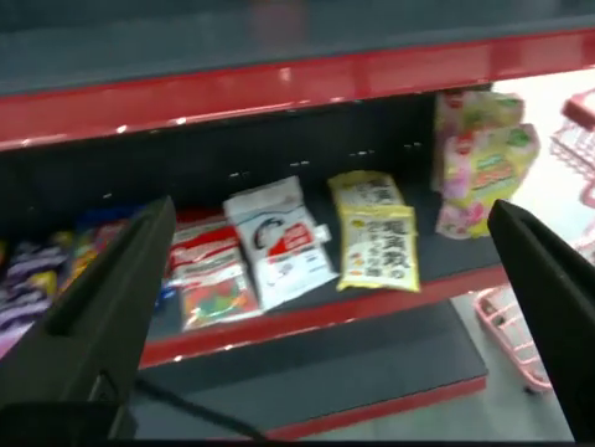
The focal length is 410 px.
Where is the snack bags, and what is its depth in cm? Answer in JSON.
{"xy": [274, 236], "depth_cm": 69.9}
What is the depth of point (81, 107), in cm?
33.7
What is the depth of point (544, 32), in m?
0.387
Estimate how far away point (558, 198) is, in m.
1.506
